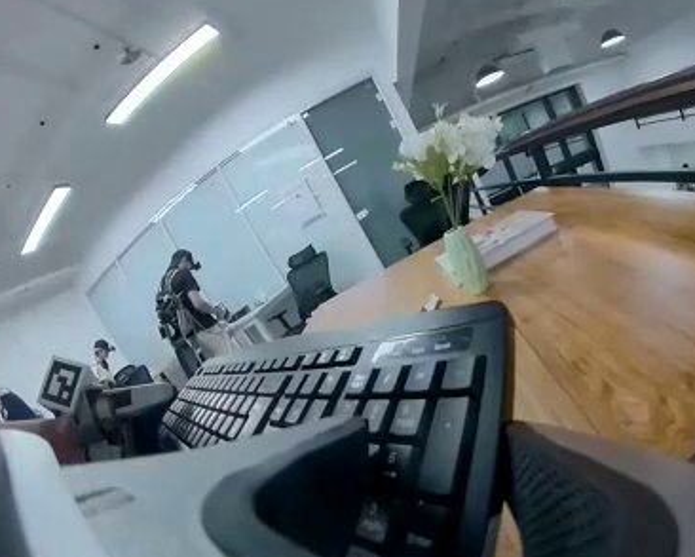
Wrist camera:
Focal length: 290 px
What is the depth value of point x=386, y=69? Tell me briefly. Estimated at 2.79 m.
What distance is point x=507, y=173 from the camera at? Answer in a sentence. I'd estimate 5.70 m.
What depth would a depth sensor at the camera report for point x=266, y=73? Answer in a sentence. That's 2.96 m.
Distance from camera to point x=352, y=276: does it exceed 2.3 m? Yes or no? yes
